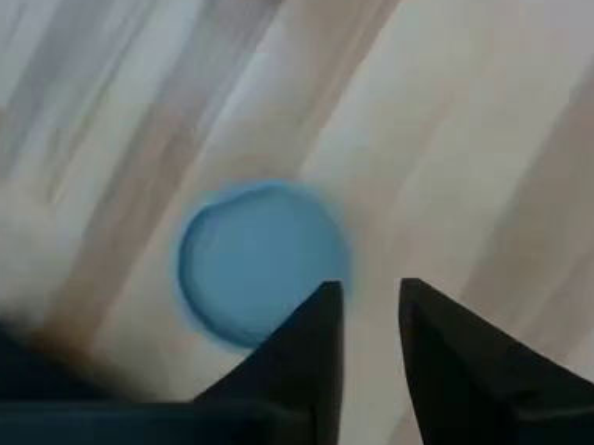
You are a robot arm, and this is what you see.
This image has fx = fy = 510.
closer one? the spot at pixel (382, 392) / the spot at pixel (429, 314)
A: the spot at pixel (382, 392)
B: the spot at pixel (429, 314)
Answer: B
farther from camera: the blue-topped can at pixel (261, 263) than the spot at pixel (308, 444)?
A: No
B: Yes
Answer: B
Distance of the spot at pixel (330, 88) from the lens?
A: 108 mm
B: 226 mm
C: 990 mm
D: 473 mm
Answer: B
How far away from the viewer does the spot at pixel (143, 11) sit?
A: 229 mm
B: 759 mm
C: 417 mm
D: 126 mm
Answer: A
At what distance from the camera does the spot at pixel (2, 113) appear?
A: 113 mm
B: 53 mm
C: 240 mm
D: 509 mm
Answer: C
What's the camera's distance to the spot at pixel (511, 55)?
A: 217 mm
B: 134 mm
Answer: A
Find the distance between the blue-topped can at pixel (261, 263) and the spot at pixel (382, 392).
A: 39 mm
B: 183 mm
C: 84 mm
Answer: C
How much is the distance from the spot at pixel (511, 55) to the spot at pixel (330, 88)?
A: 82 mm
B: 45 mm
C: 25 mm
Answer: A
